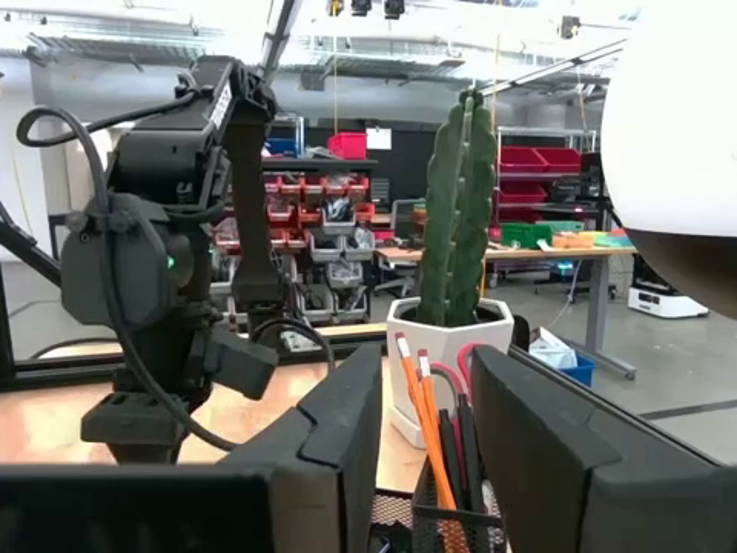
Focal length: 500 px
> How much distance separates the camera from the spot at pixel (x=578, y=74)? Use feet. Just the number.
18.2
> From where this photo was taken, how far away is the spot at pixel (x=618, y=314)? Use feet. Just the number.
14.0
> Can you estimate how far the spot at pixel (x=505, y=106) is from the spot at pixel (x=404, y=149)? Use feet. Just the number.
6.0
> Judging by depth only, is the spot at pixel (x=387, y=249) nearer to the viewer than the spot at pixel (x=541, y=71)?
yes
> Which sits further from the lens, the spot at pixel (x=404, y=149) or the spot at pixel (x=505, y=106)?
spot at pixel (x=505, y=106)
> What distance separates the spot at pixel (x=544, y=473) from the camera? Use feet. Just the number.
0.2
> Between the spot at pixel (x=541, y=71) and the spot at pixel (x=387, y=249), how far is it? Use feet. Just the number.
12.5
